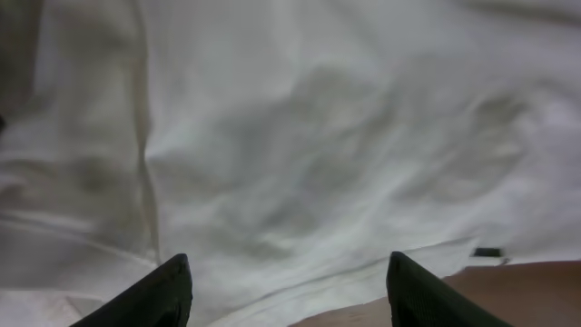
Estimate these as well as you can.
Depth estimate for the white fabric at x=283, y=137, please. Report lengths in cm. 13.8 cm.
Check whether the end effector's approach axis comes within 4 cm of the white fabric at x=283, y=137. (Y/N) Y.
